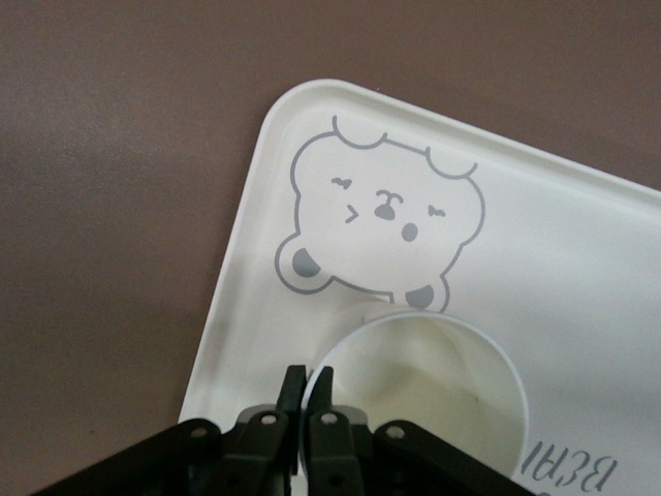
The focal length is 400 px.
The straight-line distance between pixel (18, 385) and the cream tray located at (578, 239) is 0.30 m.
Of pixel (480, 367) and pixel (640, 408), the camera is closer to pixel (480, 367).
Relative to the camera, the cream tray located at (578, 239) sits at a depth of 0.22 m.
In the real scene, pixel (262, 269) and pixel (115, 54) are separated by 0.13 m, point to point.
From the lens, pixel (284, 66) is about 0.20 m away.
